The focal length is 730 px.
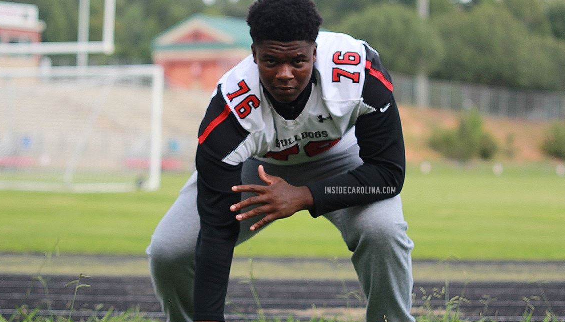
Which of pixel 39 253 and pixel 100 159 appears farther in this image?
pixel 100 159

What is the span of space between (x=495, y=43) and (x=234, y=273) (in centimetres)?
4711

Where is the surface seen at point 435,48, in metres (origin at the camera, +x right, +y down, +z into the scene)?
(9.52, -7.02, 45.44)

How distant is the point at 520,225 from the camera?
36.0 ft

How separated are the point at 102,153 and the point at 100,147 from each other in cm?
33

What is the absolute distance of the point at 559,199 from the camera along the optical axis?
1622 centimetres

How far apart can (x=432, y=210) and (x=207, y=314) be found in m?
10.8

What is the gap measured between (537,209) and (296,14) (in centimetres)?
1189

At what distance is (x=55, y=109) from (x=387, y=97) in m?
18.8

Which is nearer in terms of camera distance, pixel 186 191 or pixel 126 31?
pixel 186 191

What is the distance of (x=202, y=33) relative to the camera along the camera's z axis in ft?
150

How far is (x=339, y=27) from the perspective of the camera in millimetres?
52049

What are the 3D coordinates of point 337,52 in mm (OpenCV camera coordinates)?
(236, -462, 3120)

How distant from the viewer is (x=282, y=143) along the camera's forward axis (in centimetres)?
323

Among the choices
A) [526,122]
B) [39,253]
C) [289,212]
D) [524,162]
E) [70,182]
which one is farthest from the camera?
[526,122]

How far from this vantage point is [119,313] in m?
4.67

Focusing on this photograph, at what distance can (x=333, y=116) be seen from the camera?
307 centimetres

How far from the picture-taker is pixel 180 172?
25841 millimetres

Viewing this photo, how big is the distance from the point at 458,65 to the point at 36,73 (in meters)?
39.6

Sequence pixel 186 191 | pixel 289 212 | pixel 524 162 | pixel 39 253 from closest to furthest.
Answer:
1. pixel 289 212
2. pixel 186 191
3. pixel 39 253
4. pixel 524 162

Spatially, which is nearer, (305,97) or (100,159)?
(305,97)

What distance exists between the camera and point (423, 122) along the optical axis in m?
41.1

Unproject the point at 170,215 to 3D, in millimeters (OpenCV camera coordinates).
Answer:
(-524, 256, 3437)
